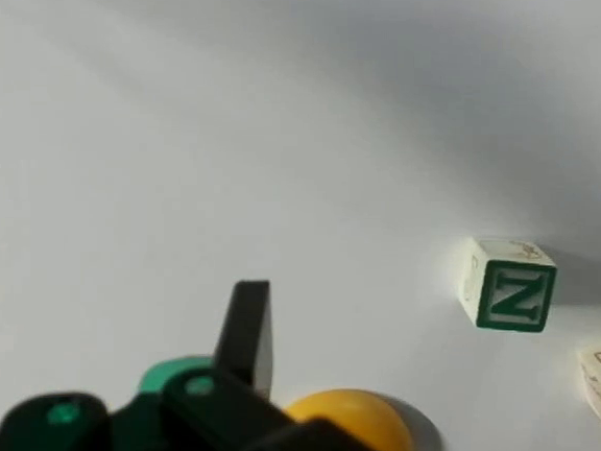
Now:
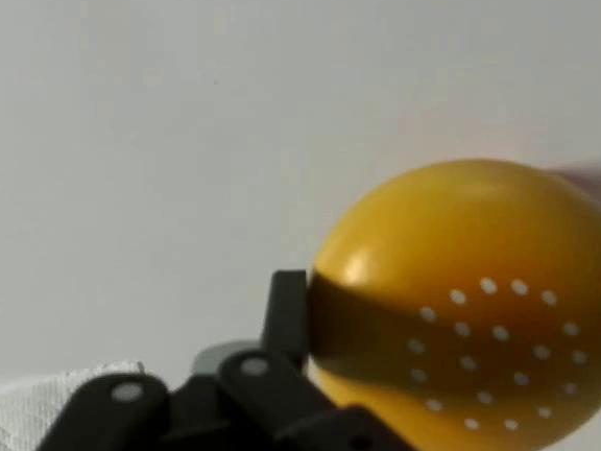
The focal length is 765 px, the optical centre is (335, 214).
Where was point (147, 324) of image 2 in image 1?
out of view
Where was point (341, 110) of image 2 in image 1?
out of view
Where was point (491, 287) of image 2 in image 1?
out of view
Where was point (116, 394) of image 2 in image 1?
on the gripper
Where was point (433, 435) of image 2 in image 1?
out of view
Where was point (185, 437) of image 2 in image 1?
on the gripper
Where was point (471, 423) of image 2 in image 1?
out of view
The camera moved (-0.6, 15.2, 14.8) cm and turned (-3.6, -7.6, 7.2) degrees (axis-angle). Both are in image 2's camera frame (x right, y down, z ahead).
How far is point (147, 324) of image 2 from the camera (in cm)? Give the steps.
In image 1: out of view, so can't triangulate
Depth by eye ≈ 24.5 cm
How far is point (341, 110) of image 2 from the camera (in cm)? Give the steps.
In image 1: out of view, so can't triangulate
Depth by eye ≈ 22.0 cm
